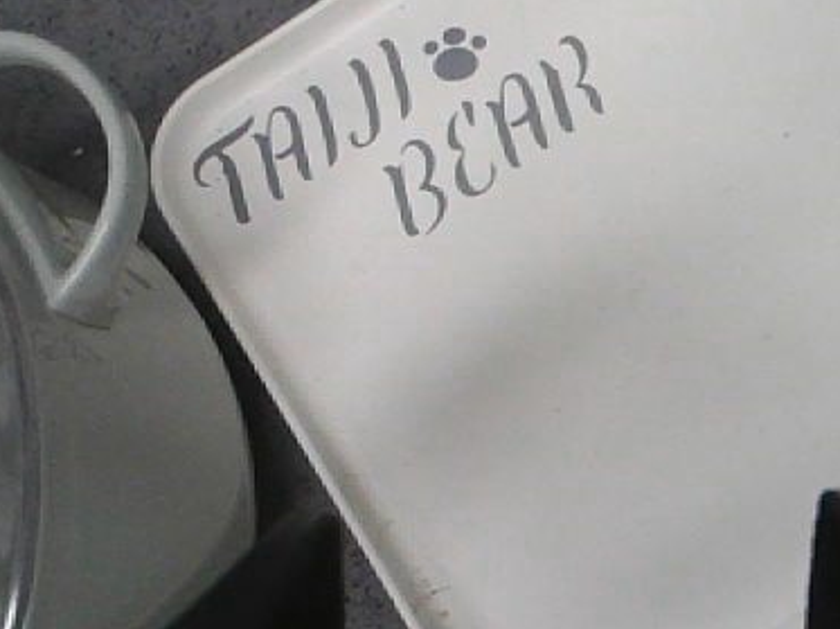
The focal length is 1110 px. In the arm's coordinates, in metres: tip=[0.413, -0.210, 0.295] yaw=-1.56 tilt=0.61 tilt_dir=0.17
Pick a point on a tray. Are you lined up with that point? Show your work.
Tray: pixel (784, 152)
Where the gripper would land if lowered vertically: (628, 555)
Offset right in the image: about 0.049 m
Offset up in the image: about 0.126 m
Image right, in the arm's axes = (cos(yaw), sin(yaw)) = (cos(-1.56), sin(-1.56)) = (0.011, -1.000)
Image up, in the arm's axes = (-sin(yaw), cos(yaw)) = (1.000, 0.011)
Move = offset right * image right + offset up * image up = 0.049 * (0.011, -1.000) + 0.126 * (1.000, 0.011) = (0.127, -0.048) m
Goal = tip + move = (0.413, -0.210) + (0.127, -0.048) = (0.540, -0.258) m
Length of the move = sqrt(0.127^2 + (-0.048)^2) = 0.136 m
Lined up (within 0.02 m)? 0.136 >= 0.02, so no
